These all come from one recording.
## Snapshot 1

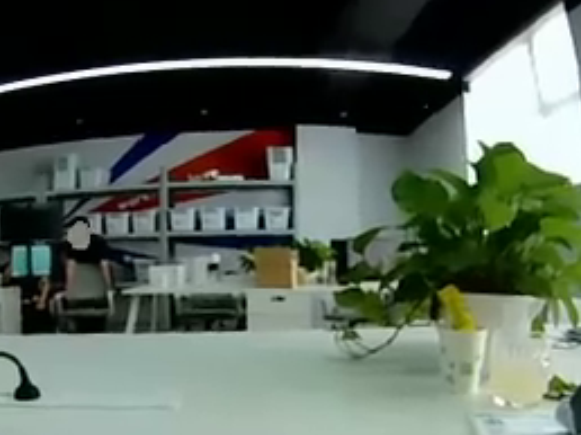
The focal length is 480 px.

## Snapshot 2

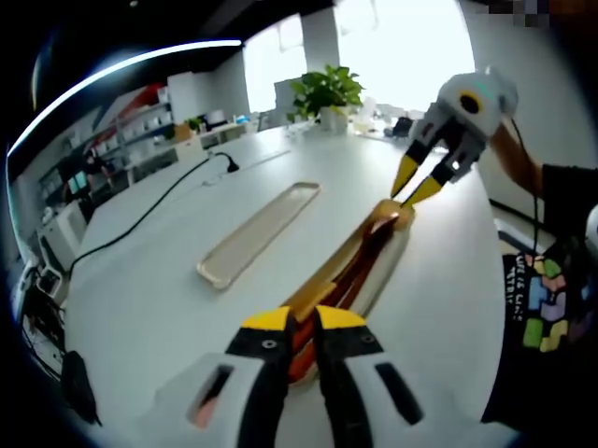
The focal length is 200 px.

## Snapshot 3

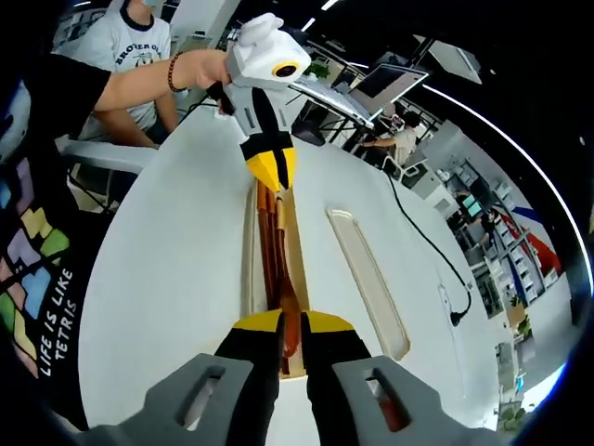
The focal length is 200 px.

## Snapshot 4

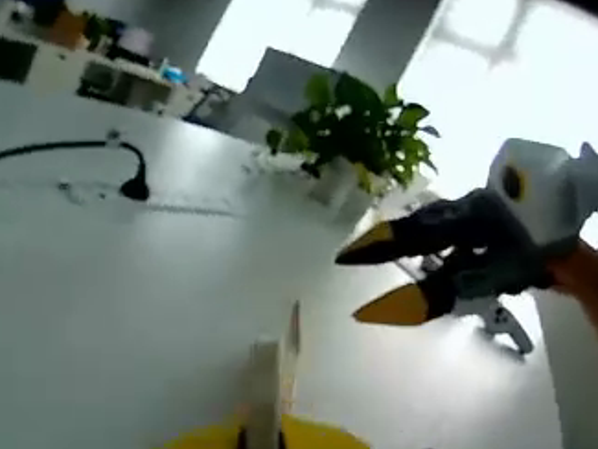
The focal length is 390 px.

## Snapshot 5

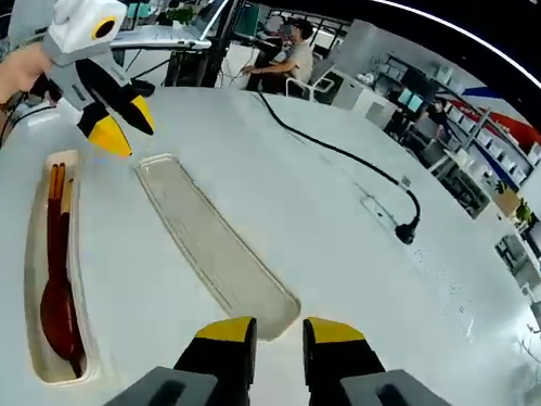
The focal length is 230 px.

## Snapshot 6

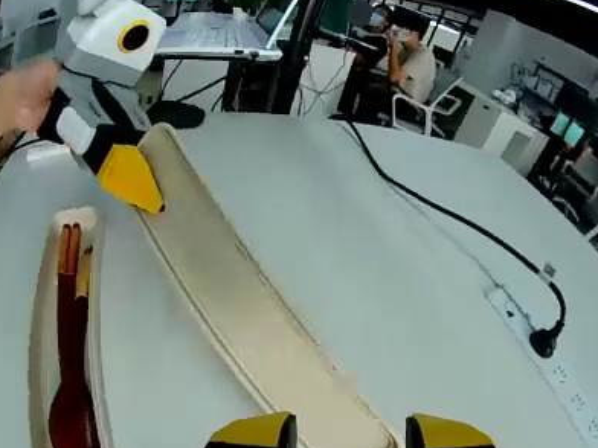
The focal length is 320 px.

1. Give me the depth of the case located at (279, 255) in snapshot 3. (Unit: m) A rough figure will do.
0.2 m.
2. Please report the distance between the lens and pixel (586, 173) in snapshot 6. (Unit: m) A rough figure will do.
2.7 m.
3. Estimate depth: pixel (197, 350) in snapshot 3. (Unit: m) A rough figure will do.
0.1 m.
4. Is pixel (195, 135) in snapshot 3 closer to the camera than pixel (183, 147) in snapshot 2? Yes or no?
Yes.
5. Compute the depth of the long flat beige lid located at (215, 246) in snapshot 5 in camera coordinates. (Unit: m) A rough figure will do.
0.2 m.
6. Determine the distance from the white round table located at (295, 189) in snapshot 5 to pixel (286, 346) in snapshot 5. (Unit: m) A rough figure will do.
0.2 m.
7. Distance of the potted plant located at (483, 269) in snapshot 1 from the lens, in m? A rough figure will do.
0.7 m.
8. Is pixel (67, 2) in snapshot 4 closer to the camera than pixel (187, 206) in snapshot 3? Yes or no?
No.
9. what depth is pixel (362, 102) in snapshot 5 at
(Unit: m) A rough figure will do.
2.8 m.
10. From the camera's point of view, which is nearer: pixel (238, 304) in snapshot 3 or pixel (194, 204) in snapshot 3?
Pixel (238, 304) in snapshot 3.
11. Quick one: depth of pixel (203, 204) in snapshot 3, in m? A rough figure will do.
0.2 m.
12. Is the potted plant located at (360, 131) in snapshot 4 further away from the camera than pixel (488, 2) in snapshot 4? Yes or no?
No.
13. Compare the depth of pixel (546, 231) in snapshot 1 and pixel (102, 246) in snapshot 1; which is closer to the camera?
Pixel (546, 231) in snapshot 1.
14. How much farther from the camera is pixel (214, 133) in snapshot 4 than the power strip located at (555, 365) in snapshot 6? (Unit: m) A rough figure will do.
0.9 m.
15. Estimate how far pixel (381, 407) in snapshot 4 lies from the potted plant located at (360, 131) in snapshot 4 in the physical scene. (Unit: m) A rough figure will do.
0.8 m.
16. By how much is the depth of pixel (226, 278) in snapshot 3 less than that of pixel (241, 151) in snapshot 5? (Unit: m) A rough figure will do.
0.2 m.
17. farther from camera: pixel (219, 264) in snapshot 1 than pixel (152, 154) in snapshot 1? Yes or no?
No.
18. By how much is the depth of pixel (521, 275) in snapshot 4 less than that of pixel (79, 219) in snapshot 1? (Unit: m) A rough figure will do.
4.3 m.
